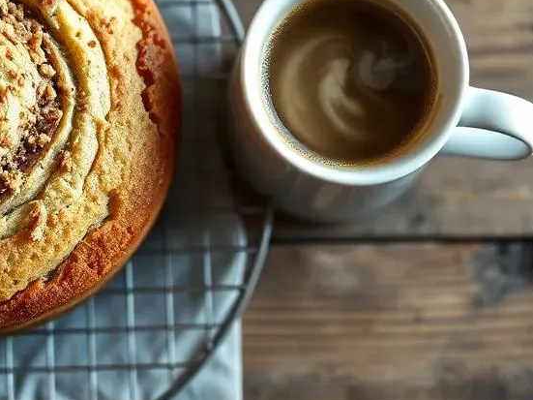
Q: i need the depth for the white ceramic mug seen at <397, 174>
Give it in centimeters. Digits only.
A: 60.5
